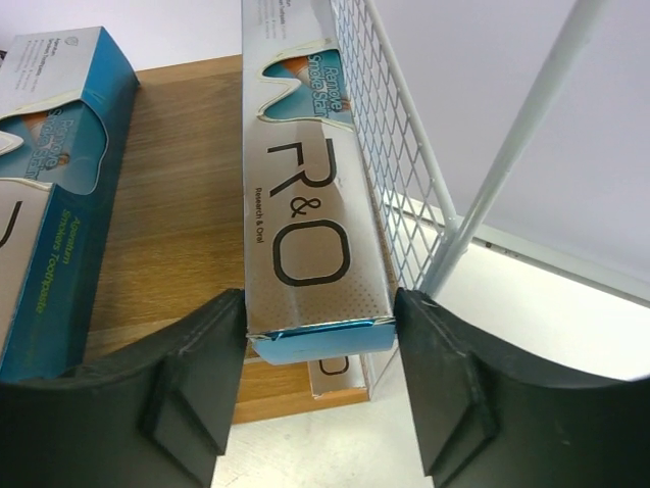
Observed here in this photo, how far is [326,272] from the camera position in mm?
130

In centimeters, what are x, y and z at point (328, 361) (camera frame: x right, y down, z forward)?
(0.3, 10.3, 35.1)

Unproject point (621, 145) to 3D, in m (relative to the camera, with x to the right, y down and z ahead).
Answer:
(0.243, -0.080, 0.325)

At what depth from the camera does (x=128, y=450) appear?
2.55 inches

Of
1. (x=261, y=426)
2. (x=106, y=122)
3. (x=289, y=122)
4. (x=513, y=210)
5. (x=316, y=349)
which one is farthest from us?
(x=513, y=210)

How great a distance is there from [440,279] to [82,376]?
0.324ft

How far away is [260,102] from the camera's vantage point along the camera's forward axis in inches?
6.70

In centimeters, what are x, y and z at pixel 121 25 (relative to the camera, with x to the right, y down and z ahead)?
(-24.7, -26.6, 48.1)

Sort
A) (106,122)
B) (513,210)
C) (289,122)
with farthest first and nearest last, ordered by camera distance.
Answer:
(513,210) → (106,122) → (289,122)

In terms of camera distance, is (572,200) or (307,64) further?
(572,200)

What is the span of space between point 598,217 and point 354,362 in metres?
0.28

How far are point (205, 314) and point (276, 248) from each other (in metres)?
0.03

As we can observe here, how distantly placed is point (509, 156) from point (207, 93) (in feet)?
0.66

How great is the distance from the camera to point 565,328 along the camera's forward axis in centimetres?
41.0

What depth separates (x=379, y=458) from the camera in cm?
36.1

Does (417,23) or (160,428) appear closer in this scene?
(160,428)

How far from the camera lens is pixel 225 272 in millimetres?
178

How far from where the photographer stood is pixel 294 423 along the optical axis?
37.8cm

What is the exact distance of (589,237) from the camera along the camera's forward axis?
1.384 ft

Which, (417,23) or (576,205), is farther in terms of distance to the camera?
(576,205)

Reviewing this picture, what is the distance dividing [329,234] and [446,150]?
324 millimetres

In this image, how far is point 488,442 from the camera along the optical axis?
7.2cm

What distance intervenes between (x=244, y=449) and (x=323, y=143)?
0.32 m
